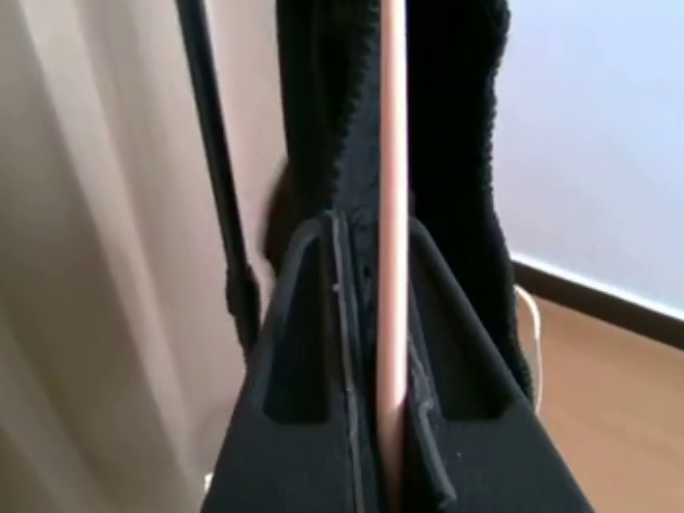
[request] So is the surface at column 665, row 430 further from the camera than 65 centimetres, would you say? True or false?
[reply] true
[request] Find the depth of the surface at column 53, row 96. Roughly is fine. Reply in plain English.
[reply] It's 62 centimetres away.
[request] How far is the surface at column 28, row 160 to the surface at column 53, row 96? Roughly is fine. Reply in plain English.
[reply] It's about 7 centimetres.
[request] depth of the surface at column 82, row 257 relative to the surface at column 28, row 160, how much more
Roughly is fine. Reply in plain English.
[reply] Close to 10 centimetres.
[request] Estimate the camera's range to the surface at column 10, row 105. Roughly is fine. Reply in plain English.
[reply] Depth: 59 centimetres.
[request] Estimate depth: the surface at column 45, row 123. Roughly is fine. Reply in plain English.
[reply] Roughly 62 centimetres from the viewpoint.
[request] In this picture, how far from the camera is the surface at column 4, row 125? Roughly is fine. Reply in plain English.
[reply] Approximately 59 centimetres.
